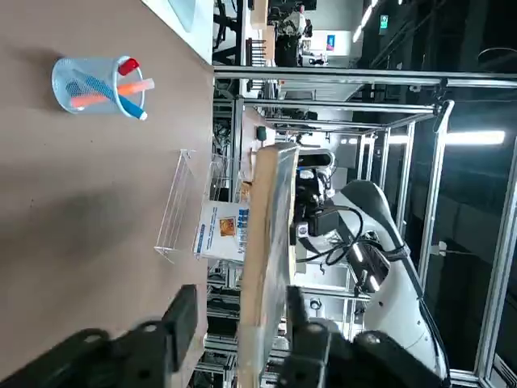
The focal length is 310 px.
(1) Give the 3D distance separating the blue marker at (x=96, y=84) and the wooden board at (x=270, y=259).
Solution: A string stretched from the blue marker at (x=96, y=84) to the wooden board at (x=270, y=259) would measure 412 mm.
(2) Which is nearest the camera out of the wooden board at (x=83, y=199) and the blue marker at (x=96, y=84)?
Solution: Looking at the wooden board at (x=83, y=199) and the blue marker at (x=96, y=84), the camera sits closer to the blue marker.
